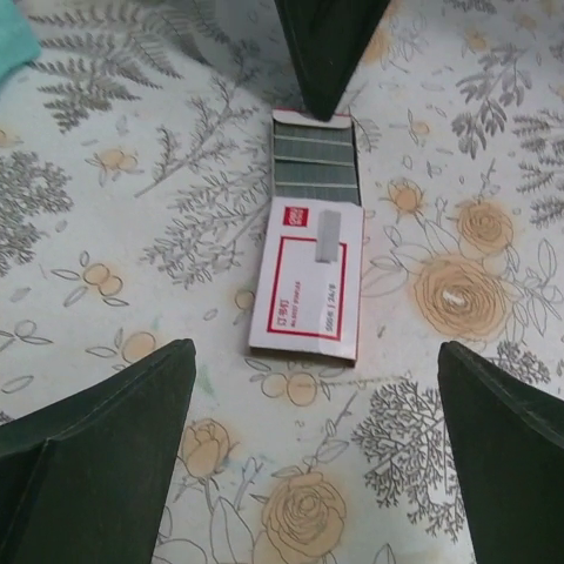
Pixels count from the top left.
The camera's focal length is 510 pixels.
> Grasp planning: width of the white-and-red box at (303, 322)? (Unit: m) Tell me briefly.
0.04 metres or so.
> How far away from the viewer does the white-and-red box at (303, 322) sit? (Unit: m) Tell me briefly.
About 0.18 metres from the camera.
